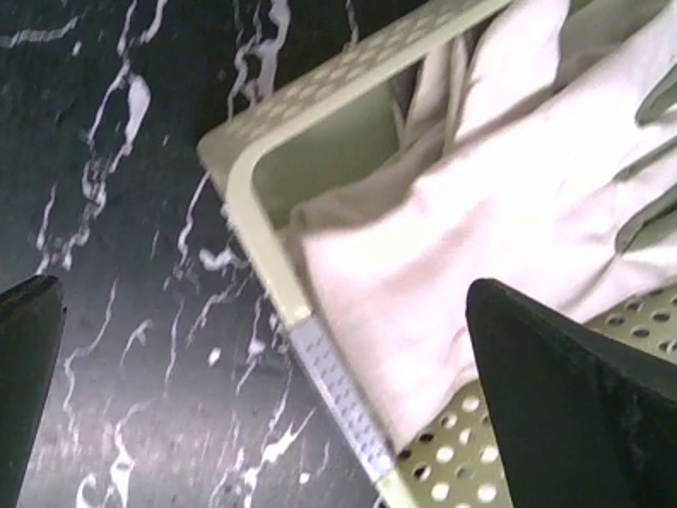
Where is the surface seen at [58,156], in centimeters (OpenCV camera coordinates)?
(-11.4, -4.0, 26.3)

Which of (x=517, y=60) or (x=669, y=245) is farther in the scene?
(x=669, y=245)

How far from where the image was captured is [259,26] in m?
0.286

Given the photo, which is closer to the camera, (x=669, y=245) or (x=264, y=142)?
(x=264, y=142)

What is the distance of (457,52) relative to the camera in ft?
0.893

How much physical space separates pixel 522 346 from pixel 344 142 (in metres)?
0.208

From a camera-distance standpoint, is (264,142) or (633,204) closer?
(264,142)

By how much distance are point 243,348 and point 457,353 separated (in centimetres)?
10.2

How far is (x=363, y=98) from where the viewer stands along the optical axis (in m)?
0.316

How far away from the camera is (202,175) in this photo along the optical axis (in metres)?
0.293

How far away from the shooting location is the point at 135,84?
0.269 m

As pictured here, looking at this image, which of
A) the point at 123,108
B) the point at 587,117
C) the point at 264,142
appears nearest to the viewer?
the point at 264,142

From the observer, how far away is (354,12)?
0.305m

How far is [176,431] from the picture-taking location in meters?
0.320

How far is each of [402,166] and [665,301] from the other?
0.581 feet

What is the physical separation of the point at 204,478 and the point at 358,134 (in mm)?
185

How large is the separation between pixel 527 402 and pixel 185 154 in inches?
8.05

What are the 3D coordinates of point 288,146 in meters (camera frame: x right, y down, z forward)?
(-0.023, -0.049, 0.305)

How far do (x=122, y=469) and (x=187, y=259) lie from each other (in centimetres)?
10.5

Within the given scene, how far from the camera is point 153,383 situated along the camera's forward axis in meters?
0.308

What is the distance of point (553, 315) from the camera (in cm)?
12.1

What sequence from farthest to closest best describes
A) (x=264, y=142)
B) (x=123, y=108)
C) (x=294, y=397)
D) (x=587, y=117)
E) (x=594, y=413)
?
(x=294, y=397) > (x=587, y=117) > (x=123, y=108) > (x=264, y=142) > (x=594, y=413)

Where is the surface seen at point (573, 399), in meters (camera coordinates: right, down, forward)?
(0.034, 0.021, 0.104)
